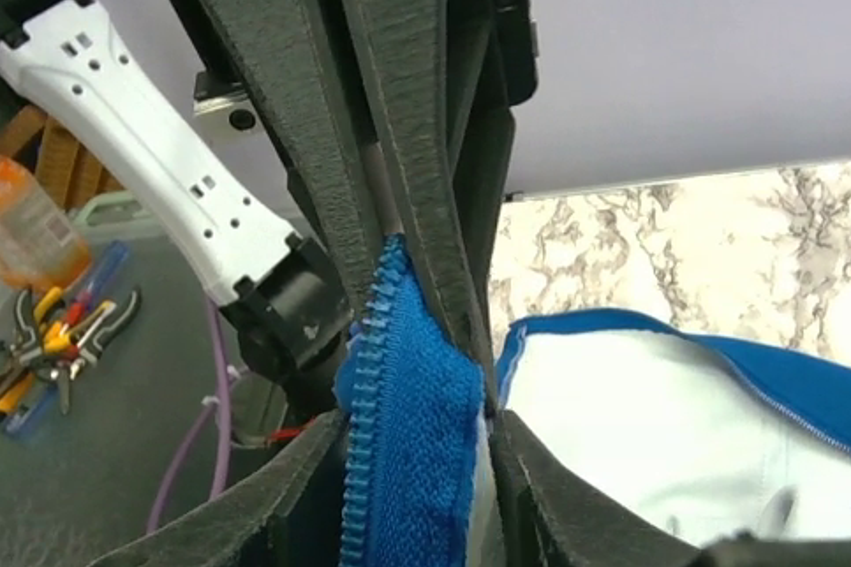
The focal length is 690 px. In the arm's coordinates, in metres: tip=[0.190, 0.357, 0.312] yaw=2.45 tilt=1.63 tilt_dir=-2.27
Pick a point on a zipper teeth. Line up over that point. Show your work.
Zipper teeth: at (367, 356)
Where the gripper would land: (418, 426)
Gap right in the image ≈ 0.006 m (measured parallel to the ground, though from here the point appears left of the landing spot)
Gap up in the image ≈ -0.024 m (measured parallel to the ground, though from here the point appears above the landing spot)
Image right, in the arm's axes = (cos(yaw), sin(yaw)) = (cos(2.45), sin(2.45)) = (-0.770, 0.638)
Image up, in the arm's axes = (-sin(yaw), cos(yaw)) = (-0.638, -0.770)
Move = gap right × image right + gap up × image up = 0.006 × (-0.770, 0.638) + (-0.024) × (-0.638, -0.770) = (0.011, 0.022) m
New position = tip + move = (0.190, 0.357) + (0.011, 0.022) = (0.201, 0.379) m
Distance to move = √(0.011² + 0.022²) = 0.025 m
Lined up before the move (within 0.02 m)? 0.025 ≥ 0.02, so no
